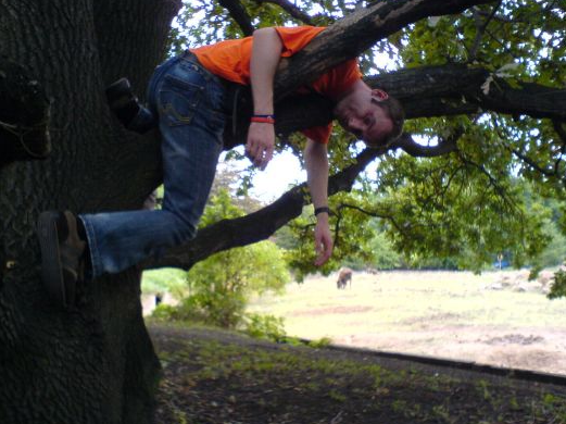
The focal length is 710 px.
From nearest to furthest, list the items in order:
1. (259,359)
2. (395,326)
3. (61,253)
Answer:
(61,253)
(259,359)
(395,326)

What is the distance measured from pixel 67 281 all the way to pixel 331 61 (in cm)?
181

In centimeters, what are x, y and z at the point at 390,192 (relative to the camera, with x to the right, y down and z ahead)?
(143, -25, 938)

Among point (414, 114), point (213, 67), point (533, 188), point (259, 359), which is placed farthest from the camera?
point (533, 188)

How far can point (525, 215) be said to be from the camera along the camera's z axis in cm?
881

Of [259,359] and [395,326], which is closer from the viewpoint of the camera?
[259,359]

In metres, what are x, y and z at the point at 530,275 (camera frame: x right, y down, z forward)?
(3.14, 0.81, 9.00)

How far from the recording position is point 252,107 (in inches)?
155

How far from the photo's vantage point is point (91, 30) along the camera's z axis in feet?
13.2

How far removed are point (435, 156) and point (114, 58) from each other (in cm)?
412

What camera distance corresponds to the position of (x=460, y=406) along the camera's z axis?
5.36 metres

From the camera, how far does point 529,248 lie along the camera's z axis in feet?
28.7

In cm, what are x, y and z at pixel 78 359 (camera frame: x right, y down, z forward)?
(-111, 80, 382)

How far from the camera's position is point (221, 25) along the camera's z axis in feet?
27.5

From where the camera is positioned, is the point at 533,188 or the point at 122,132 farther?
the point at 533,188

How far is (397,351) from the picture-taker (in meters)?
9.66

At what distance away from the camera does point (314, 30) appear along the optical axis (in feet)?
12.8

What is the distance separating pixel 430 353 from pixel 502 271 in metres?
13.2

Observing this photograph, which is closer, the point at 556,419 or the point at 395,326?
the point at 556,419

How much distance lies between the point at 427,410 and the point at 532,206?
209 inches

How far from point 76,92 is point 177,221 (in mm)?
1002

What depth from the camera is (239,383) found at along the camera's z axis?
5960mm

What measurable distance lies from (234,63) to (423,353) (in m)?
6.86
